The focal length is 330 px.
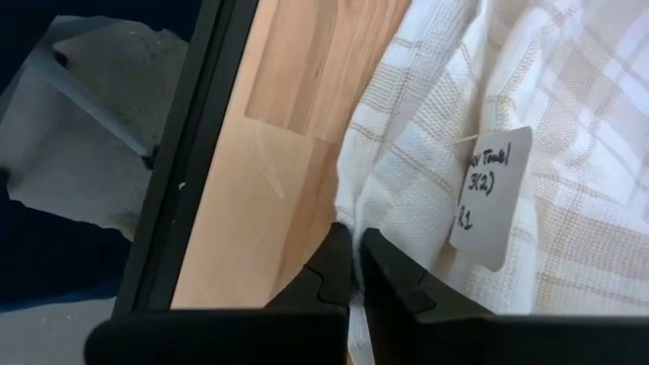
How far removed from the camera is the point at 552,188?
13.2cm

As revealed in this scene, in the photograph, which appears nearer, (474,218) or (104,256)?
(474,218)

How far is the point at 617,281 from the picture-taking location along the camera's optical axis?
0.13 m

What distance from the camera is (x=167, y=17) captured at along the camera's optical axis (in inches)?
17.31

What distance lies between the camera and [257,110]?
131 millimetres

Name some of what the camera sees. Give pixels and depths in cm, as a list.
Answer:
- paper tag (491, 193): 10.6 cm

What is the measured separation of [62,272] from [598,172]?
2.144ft

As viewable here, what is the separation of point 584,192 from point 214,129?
0.501 ft

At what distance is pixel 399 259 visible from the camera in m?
0.08

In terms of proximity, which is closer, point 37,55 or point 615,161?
point 615,161

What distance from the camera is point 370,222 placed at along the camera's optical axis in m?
0.12

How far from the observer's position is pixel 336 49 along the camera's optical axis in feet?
0.44

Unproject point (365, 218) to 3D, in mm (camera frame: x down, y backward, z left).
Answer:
(12, -116, -14)

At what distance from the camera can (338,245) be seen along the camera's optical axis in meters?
0.09

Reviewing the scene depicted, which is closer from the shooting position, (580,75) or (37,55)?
(580,75)

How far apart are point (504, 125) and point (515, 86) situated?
0.053 feet

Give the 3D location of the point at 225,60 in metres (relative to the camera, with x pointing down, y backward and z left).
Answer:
(-0.049, -0.129, 0.039)

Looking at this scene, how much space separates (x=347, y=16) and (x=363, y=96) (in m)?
0.04
